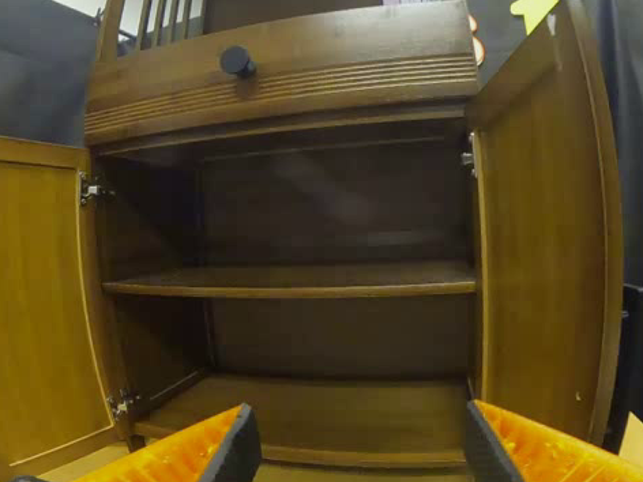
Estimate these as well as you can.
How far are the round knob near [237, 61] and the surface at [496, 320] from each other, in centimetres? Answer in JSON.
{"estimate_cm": 44.3}
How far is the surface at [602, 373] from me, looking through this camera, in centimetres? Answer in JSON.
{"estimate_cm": 18.0}
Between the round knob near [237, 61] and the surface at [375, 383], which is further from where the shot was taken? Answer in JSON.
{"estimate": "surface at [375, 383]"}
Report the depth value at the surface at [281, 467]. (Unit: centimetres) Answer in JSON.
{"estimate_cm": 64.0}
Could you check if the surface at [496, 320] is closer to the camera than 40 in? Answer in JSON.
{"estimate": true}
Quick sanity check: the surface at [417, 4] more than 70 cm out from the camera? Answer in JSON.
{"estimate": false}
